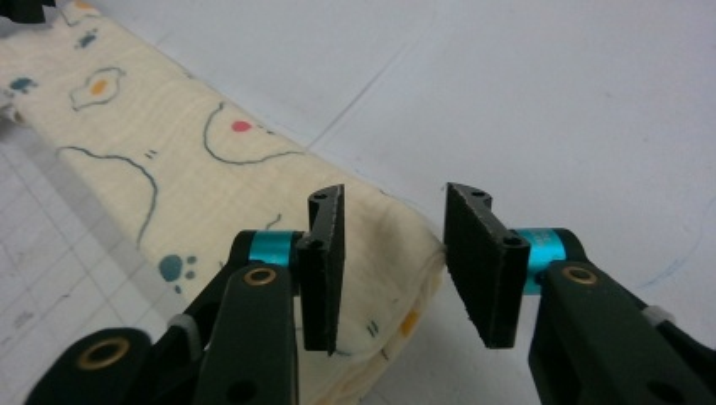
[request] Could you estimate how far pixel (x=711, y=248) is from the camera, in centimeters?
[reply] The camera is 11.4 cm from pixel (x=711, y=248).
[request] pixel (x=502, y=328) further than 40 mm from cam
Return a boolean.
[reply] True
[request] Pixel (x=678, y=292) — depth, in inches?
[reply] It's about 4.3 in away.
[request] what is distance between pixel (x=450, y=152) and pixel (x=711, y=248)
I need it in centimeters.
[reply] approx 8.8 cm
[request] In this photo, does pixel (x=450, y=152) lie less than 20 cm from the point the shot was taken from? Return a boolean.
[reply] True
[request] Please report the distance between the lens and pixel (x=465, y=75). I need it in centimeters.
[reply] Estimated at 16.5 cm.
